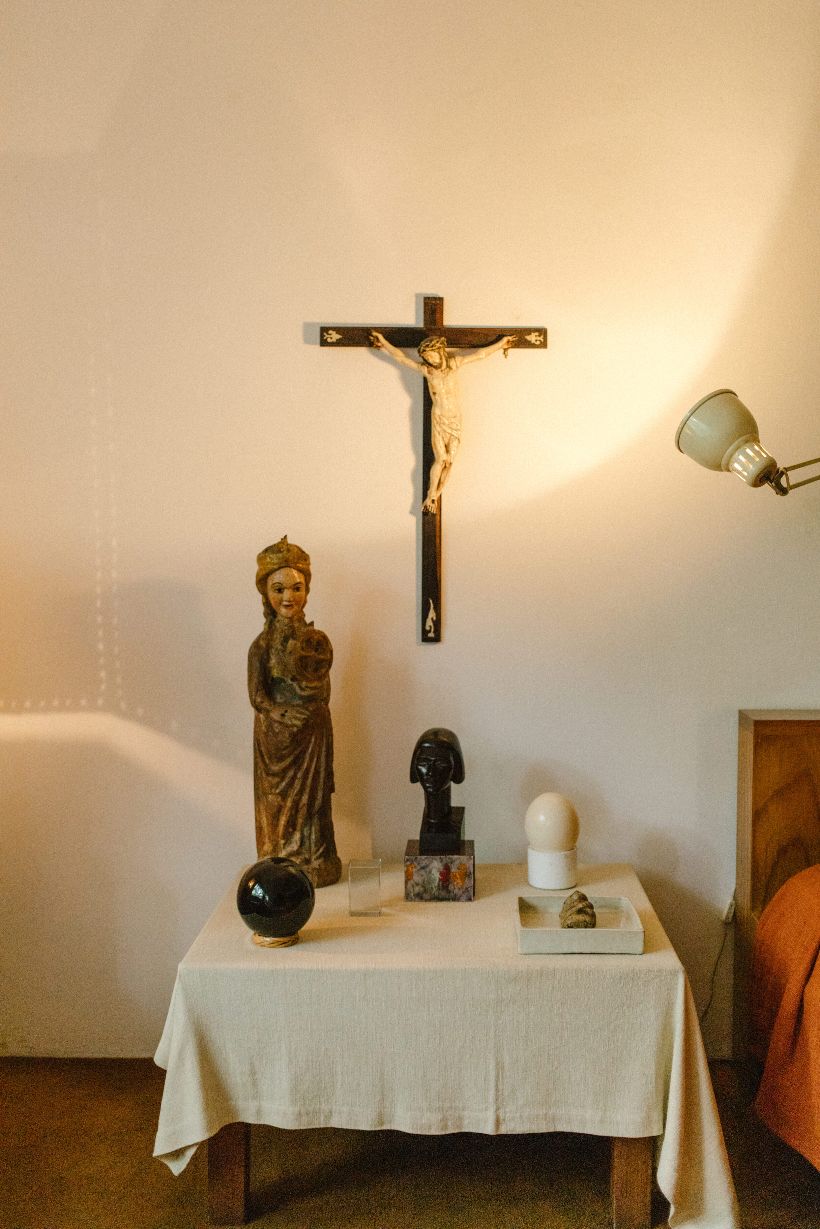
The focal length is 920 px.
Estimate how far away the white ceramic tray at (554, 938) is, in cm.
172.9
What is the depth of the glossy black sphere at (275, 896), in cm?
173.8
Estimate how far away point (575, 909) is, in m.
1.791
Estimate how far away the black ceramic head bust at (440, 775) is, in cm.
200.8
